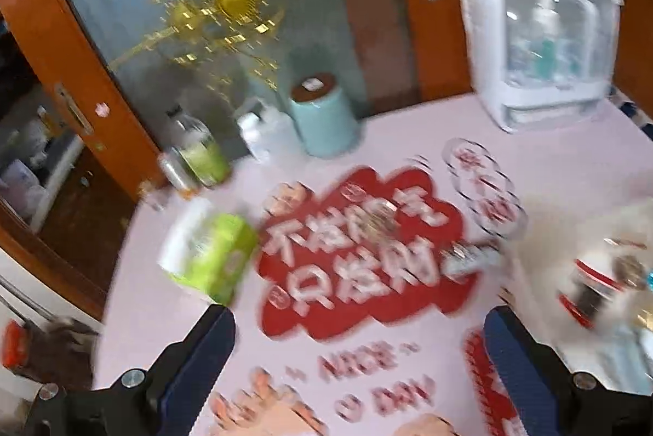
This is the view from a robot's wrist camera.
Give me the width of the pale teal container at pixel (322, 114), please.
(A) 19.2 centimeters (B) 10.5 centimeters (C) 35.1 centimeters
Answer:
B
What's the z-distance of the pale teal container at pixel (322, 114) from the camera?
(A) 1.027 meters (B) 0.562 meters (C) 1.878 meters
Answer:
B
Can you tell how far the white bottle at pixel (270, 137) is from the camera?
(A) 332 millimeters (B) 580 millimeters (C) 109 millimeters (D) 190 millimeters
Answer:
B
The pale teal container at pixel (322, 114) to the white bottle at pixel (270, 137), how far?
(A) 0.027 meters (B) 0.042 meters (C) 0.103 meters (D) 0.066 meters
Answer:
C
